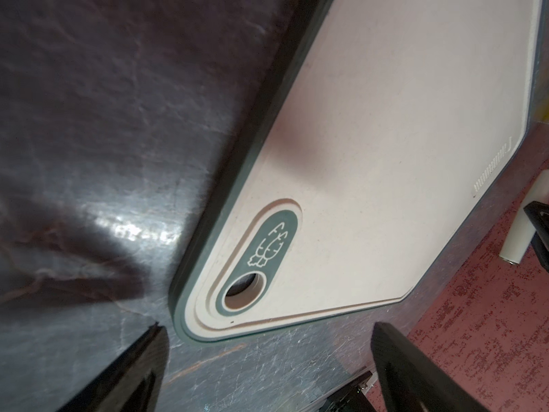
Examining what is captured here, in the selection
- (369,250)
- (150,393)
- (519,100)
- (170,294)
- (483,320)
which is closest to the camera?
(150,393)

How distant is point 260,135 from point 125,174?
48 mm

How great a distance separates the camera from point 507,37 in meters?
0.165

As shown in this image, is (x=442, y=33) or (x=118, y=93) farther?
(x=442, y=33)

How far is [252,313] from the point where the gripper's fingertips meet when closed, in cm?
5.1

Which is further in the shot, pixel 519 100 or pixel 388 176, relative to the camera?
pixel 519 100

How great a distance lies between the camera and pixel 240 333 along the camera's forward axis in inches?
5.66

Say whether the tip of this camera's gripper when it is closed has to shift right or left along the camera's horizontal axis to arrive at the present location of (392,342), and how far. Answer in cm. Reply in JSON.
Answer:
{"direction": "right", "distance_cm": 4.3}

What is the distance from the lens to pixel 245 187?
0.095 metres

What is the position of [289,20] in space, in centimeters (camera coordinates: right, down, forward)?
(0.5, -6.2, 8.1)

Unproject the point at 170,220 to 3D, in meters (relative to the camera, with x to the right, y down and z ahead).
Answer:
(-0.042, 0.005, 0.092)

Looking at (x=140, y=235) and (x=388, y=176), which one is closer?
(x=140, y=235)

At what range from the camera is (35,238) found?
0.227ft

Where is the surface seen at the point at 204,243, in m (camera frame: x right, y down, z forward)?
(-0.029, 0.015, 0.096)

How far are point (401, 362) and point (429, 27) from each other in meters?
0.140

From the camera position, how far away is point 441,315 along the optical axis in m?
0.697

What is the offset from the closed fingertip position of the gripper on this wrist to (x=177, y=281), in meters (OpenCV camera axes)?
(-0.042, -0.018, 0.008)

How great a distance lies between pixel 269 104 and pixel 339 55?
0.035m

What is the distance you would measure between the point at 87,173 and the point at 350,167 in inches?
4.63

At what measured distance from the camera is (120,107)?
6.6 centimetres

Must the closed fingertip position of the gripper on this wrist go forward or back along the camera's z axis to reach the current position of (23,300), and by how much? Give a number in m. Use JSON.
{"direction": "back", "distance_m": 0.020}

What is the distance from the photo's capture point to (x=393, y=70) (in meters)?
0.113

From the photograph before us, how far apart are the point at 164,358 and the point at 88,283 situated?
4.1cm

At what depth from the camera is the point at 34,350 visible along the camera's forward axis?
8.5 centimetres

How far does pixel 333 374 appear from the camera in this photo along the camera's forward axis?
0.391m

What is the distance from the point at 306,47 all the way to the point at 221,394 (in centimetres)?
23.4

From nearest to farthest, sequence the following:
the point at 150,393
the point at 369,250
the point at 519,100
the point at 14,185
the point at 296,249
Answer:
the point at 14,185
the point at 150,393
the point at 296,249
the point at 369,250
the point at 519,100
